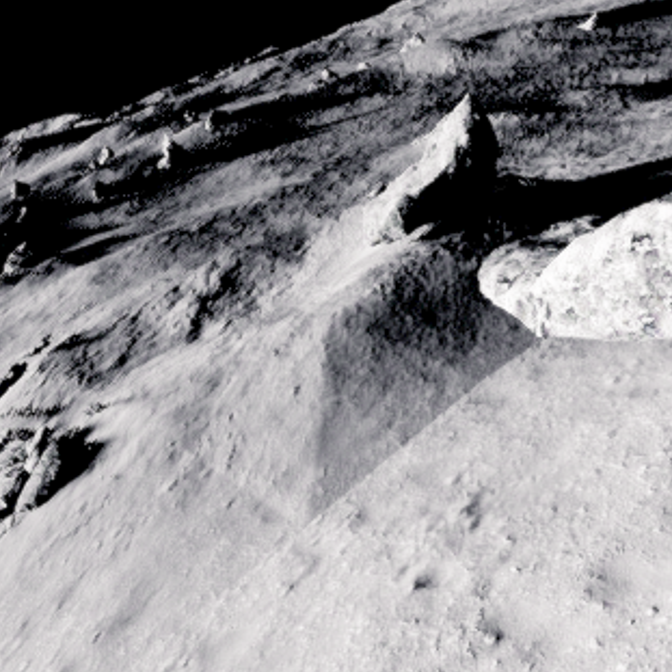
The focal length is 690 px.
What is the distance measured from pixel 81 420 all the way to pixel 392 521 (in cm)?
1283

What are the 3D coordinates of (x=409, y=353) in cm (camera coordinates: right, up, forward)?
(138, -40, 1444)

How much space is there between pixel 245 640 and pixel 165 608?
2359mm

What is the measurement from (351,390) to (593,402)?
476cm

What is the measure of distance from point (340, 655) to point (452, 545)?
1980 millimetres

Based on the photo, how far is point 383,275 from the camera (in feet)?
59.7

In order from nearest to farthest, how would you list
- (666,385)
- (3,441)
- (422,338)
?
(666,385), (422,338), (3,441)

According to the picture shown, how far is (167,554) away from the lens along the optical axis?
1182 cm

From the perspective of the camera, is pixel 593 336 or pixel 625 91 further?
pixel 625 91

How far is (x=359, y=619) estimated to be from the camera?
8.11 metres

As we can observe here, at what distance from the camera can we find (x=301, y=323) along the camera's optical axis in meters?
17.8

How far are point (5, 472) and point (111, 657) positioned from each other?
9988 millimetres

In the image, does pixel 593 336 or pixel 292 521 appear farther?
pixel 593 336

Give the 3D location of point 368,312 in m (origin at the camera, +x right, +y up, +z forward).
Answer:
(0.62, 0.49, 16.15)

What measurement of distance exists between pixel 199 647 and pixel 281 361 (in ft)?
25.0

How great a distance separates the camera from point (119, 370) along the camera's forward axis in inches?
934

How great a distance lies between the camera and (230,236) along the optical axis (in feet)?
157

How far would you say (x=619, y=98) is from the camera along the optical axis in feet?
166

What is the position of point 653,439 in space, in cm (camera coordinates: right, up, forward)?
(368, -128, 894)

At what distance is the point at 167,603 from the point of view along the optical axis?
1064 centimetres

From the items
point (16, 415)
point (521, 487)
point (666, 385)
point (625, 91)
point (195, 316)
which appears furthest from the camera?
point (625, 91)

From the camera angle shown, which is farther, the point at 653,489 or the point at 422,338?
the point at 422,338

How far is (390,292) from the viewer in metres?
16.7
